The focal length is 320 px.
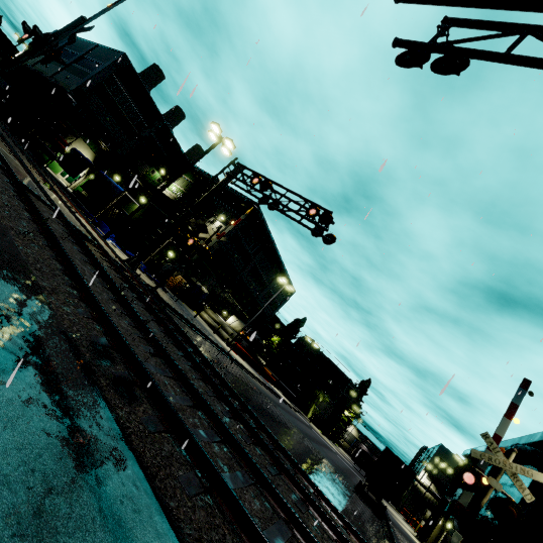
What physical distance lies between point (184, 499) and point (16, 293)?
3.53 meters

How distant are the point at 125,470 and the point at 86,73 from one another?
45.7 metres

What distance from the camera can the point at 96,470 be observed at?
2968mm

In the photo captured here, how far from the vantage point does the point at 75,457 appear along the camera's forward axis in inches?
113

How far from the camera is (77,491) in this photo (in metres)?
2.60

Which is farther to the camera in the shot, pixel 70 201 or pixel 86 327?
pixel 70 201

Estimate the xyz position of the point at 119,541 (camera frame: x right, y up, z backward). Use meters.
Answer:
(-1.18, -2.08, -2.56)

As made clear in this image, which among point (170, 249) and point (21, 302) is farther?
point (170, 249)

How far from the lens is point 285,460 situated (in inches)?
401

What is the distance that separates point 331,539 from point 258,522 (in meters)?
3.57

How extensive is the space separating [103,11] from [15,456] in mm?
12583

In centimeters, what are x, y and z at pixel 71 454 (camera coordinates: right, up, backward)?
(-176, -160, -286)

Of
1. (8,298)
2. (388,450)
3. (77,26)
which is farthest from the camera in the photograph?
(388,450)

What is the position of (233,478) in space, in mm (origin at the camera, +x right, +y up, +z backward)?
(-621, -3325, -5318)

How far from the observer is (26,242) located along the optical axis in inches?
259

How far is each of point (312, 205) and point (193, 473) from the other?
12.9 meters

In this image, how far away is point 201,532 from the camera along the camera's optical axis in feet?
11.3

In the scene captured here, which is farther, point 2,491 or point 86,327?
point 86,327

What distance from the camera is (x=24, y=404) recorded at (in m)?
2.88

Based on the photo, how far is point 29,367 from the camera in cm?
336

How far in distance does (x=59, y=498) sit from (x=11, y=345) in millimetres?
1792

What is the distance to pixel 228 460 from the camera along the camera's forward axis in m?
5.86

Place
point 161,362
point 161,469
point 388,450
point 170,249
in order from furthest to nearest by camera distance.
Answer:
point 170,249, point 388,450, point 161,362, point 161,469
